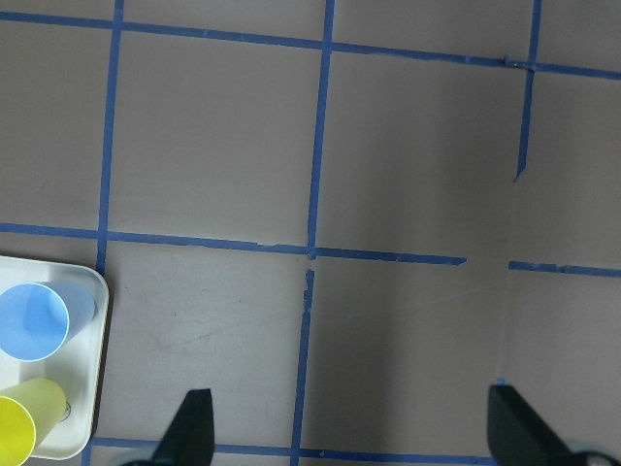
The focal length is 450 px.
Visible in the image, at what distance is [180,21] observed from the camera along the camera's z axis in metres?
0.515

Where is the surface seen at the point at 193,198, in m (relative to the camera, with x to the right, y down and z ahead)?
(-0.138, -0.042, 0.520)

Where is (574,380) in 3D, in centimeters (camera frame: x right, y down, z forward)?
(31.9, 17.7, 54.8)

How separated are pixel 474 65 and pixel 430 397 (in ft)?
1.308

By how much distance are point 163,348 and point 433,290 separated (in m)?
0.323

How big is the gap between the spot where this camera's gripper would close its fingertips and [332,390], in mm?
394

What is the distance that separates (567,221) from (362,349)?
29.1cm

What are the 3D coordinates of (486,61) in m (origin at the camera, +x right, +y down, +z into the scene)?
(0.205, -0.205, 0.533)

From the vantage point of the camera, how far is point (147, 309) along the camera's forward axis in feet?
1.705

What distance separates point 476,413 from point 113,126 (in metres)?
0.545

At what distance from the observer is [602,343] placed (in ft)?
1.800

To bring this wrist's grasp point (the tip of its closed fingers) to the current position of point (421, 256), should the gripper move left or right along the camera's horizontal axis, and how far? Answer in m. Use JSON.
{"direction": "right", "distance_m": 0.116}

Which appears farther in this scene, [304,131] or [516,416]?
[304,131]

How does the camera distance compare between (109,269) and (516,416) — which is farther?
(109,269)

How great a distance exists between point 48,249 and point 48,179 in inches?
3.13

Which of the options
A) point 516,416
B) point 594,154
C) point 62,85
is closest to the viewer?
point 516,416

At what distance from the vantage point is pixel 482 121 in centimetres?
53.5

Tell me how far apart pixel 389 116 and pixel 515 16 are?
19.4 cm

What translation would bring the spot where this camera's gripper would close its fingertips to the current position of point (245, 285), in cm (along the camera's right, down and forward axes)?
(-9.1, 0.2, 36.5)

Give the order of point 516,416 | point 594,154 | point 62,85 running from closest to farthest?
point 516,416, point 62,85, point 594,154

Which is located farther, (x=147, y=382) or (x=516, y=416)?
(x=147, y=382)

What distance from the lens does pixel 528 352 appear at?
54.4 cm

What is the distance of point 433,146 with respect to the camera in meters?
0.532

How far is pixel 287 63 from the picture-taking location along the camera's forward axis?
0.522m

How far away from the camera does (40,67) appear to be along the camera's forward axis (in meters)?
0.508

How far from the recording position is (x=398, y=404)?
53.7 centimetres

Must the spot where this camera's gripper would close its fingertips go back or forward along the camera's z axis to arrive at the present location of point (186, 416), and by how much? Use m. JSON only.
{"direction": "back", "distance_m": 0.034}
